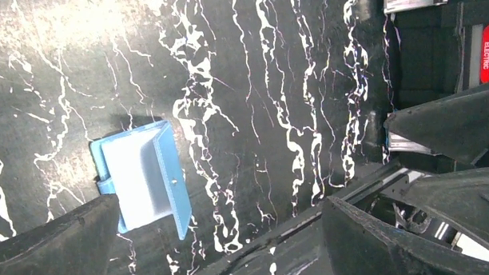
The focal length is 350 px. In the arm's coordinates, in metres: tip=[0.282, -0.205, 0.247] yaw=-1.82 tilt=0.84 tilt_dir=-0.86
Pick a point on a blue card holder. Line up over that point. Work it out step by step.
Blue card holder: at (134, 154)
Spot straight below the gripper: (94, 136)
Error right in the image ≈ 0.035 m
Error up in the image ≈ -0.019 m
Image right, in the arm's axes = (cos(yaw), sin(yaw)) = (cos(-1.82), sin(-1.82)) = (-0.247, -0.969)
Image up, in the arm's axes = (-sin(yaw), cos(yaw)) = (0.969, -0.247)
Move = error right × image right + error up × image up = 0.035 × (-0.247, -0.969) + (-0.019) × (0.969, -0.247) = (-0.027, -0.029) m
Goal = tip + move = (0.282, -0.205) + (-0.027, -0.029) = (0.255, -0.234) m
Distance to move = √((-0.027)² + (-0.029)²) = 0.040 m
Lined up already (within 0.02 m)? 0.040 ≥ 0.02, so no
